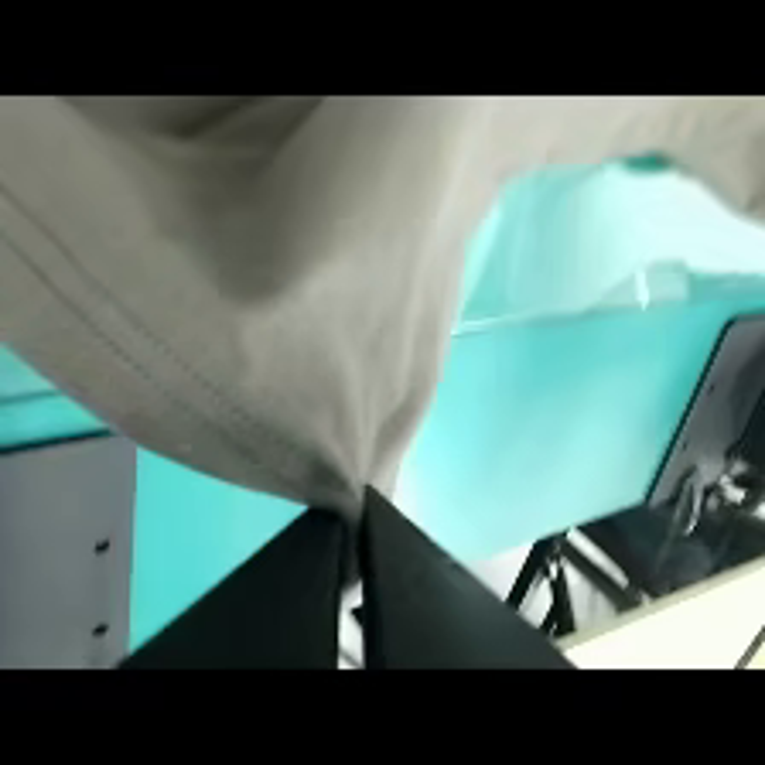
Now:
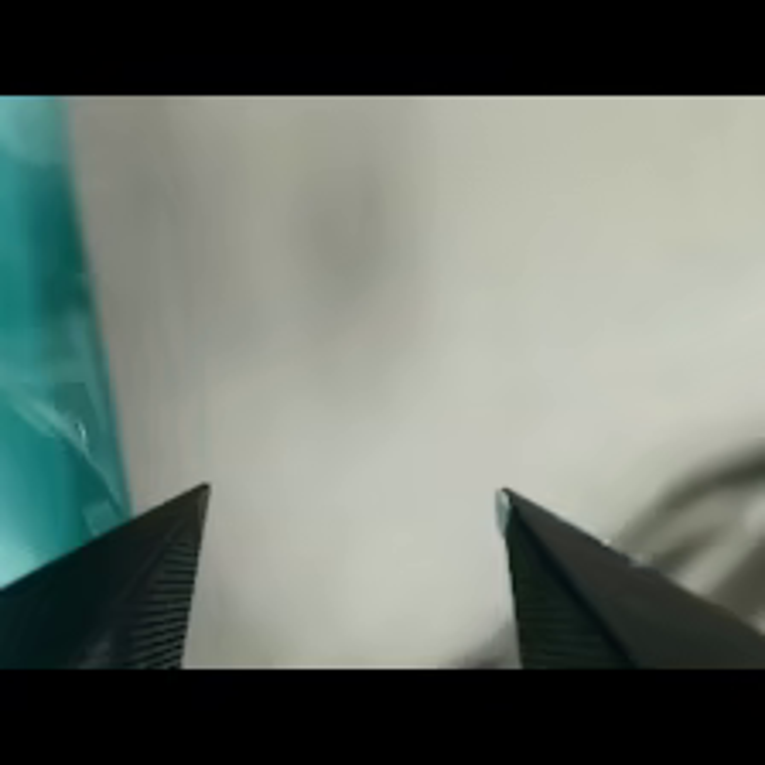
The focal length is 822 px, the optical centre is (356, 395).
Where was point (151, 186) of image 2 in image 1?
out of view
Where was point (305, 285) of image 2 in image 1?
out of view
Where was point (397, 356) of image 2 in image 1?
out of view
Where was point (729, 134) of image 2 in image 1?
out of view
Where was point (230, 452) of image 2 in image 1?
out of view
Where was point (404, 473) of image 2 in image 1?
out of view
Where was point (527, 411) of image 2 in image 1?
out of view
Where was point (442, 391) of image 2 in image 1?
out of view
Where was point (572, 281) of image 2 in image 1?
out of view
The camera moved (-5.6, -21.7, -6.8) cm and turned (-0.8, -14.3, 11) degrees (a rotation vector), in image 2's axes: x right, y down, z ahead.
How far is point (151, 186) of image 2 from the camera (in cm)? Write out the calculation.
In image 1: out of view, so can't triangulate
Estimated depth ≈ 19.5 cm
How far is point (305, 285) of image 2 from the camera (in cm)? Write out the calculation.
In image 1: out of view, so can't triangulate
Estimated depth ≈ 22.2 cm
